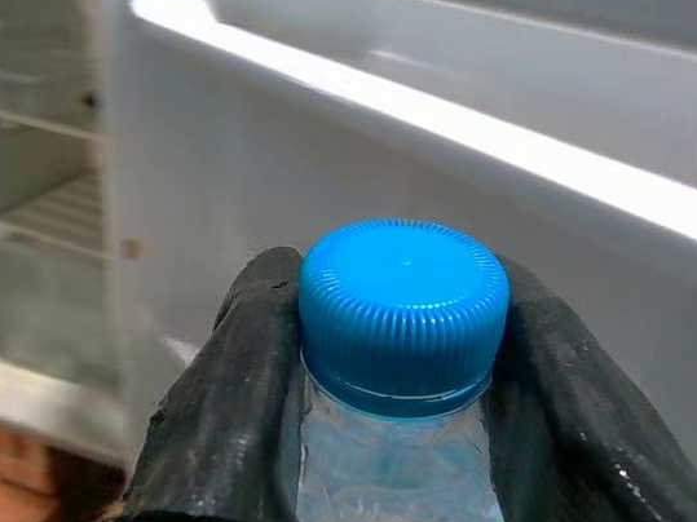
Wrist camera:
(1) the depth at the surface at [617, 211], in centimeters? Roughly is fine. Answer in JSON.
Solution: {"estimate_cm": 12}
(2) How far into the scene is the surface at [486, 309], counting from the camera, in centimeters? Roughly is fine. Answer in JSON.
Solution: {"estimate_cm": 7}
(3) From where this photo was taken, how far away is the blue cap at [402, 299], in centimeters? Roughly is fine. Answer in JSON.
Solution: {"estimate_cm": 7}
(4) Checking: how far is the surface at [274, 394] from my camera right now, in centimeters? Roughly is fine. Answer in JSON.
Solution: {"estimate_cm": 6}
